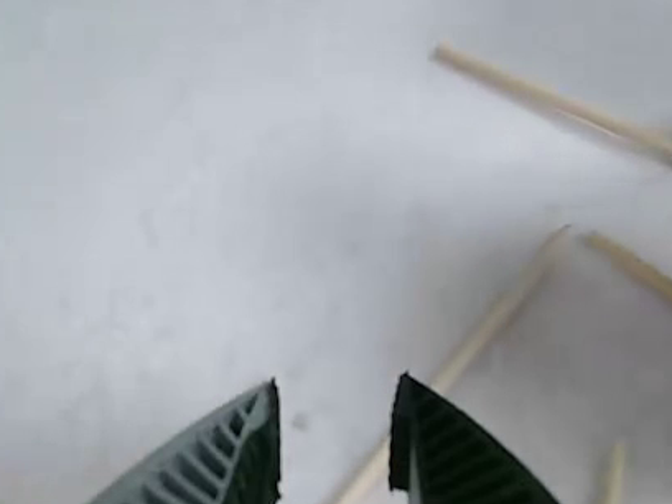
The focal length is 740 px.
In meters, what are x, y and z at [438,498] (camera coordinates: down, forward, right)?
(0.034, 0.104, 0.014)

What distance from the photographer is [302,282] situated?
245mm

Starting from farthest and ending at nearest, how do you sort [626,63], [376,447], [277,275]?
[626,63] → [277,275] → [376,447]

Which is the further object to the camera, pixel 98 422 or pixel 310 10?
pixel 310 10

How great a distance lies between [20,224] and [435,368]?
0.160 metres

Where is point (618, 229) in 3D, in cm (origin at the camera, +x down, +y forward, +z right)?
(-0.7, 24.6, 9.2)

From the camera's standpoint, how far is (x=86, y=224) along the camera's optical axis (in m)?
0.269

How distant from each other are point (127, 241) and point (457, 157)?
122 millimetres

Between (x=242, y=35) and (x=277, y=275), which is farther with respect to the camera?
(x=242, y=35)

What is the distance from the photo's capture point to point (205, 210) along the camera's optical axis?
26.8 cm

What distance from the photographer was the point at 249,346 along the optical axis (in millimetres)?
233

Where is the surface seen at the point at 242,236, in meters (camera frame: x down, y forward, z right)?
(-0.005, 0.259, -0.033)

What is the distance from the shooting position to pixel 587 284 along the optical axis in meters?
0.235

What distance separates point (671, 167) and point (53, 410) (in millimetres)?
218

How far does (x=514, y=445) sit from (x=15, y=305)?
0.552 ft

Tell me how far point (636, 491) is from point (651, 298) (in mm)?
61

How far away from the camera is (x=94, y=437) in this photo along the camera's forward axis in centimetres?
22.0

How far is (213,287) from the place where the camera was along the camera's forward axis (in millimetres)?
248

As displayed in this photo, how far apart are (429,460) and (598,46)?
234 mm

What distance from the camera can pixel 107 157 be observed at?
0.945ft

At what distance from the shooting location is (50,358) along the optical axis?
0.238m

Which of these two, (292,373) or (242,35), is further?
(242,35)

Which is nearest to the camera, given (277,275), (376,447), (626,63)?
(376,447)
